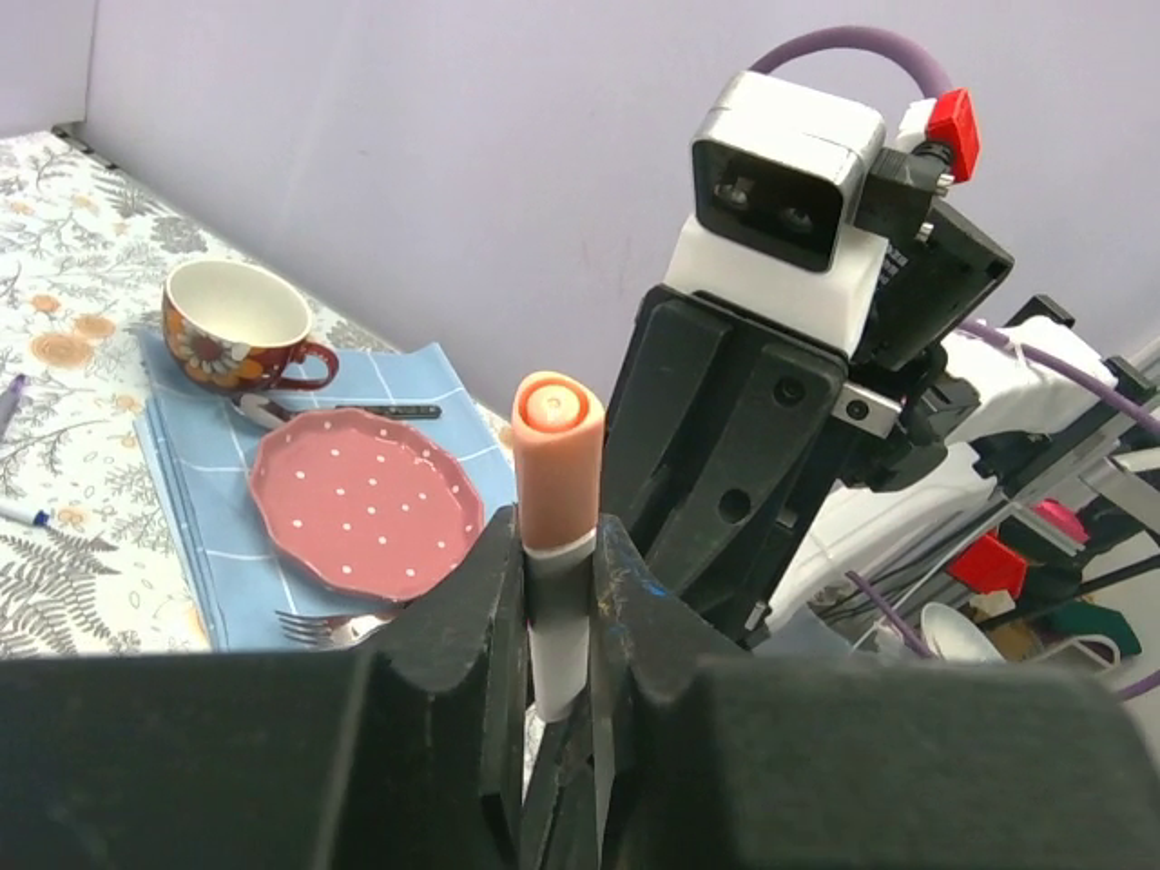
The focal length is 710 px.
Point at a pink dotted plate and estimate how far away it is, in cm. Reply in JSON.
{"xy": [359, 499], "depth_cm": 58.7}
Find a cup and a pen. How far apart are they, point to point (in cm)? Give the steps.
Cup: at (236, 321), depth ≈ 60.9 cm
Pen: at (557, 415), depth ≈ 10.6 cm
Offset across the image ≈ 29.9 cm
Depth offset = 60.9 - 10.6 = 50.3 cm
Distance = √(offset across the image² + depth offset²) = √(29.9² + 50.3²) = 58.5 cm
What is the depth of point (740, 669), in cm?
3.4
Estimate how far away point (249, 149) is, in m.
0.748
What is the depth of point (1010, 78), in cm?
57.2
